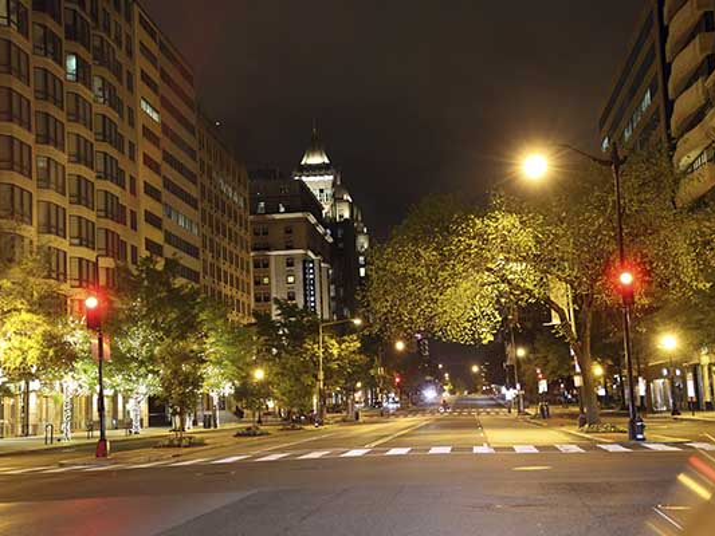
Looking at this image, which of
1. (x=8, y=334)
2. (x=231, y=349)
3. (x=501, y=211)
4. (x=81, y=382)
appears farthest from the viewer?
(x=231, y=349)

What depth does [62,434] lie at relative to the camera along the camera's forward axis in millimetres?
68189

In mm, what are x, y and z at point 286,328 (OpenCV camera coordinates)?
(-5879, 5047, 79888)

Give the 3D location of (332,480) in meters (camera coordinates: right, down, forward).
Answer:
(-0.52, 4.34, 19.71)

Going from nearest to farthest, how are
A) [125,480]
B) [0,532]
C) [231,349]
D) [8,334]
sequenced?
[0,532] → [125,480] → [8,334] → [231,349]

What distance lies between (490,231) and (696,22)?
4129 cm

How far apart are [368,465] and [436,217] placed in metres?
15.7

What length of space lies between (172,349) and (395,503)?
31435 millimetres

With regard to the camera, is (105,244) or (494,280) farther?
(105,244)

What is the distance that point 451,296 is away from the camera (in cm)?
3741

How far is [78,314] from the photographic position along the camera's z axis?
68574 millimetres

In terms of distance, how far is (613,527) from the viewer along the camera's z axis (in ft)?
38.7

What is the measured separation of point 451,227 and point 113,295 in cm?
2859

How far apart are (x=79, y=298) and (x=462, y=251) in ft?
145

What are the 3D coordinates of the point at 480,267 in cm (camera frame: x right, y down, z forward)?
(475, -3, 3726)

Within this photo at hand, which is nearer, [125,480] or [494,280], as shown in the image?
[125,480]

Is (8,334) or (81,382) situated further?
(81,382)

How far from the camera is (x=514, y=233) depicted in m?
36.5

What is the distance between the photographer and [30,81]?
6761cm

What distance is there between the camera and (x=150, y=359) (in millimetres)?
51839

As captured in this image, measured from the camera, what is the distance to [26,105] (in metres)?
66.9

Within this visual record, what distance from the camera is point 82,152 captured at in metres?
76.2

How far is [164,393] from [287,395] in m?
25.2
